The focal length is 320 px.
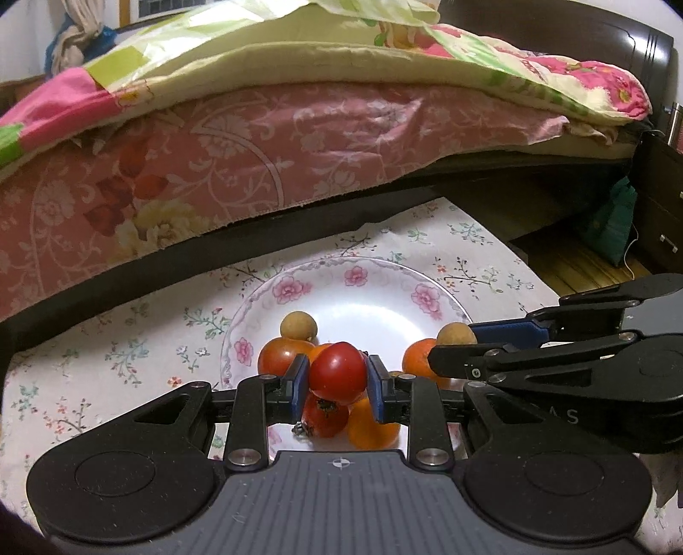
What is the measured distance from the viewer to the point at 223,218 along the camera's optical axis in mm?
257

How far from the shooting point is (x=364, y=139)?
0.279m

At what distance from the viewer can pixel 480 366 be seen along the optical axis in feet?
0.441

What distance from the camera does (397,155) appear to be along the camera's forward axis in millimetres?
299

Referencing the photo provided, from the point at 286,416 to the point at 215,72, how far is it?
0.818ft

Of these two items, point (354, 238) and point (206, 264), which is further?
point (354, 238)

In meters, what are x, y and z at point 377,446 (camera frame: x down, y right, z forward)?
(0.090, 0.021, 0.168)

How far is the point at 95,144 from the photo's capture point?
176 millimetres

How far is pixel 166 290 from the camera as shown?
268 mm

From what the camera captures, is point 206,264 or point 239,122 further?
point 206,264

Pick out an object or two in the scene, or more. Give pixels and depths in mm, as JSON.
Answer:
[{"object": "red tomato", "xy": [336, 371], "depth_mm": 137}, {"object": "floral plate", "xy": [375, 273], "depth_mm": 265}]

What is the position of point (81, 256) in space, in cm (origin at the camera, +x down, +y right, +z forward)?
(-2.8, -22.1, 20.5)

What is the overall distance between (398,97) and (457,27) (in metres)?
1.585

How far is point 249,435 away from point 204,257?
238 mm

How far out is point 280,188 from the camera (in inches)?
10.63

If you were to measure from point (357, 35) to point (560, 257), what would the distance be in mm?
829

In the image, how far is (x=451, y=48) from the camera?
503 mm

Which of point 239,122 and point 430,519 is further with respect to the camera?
point 239,122
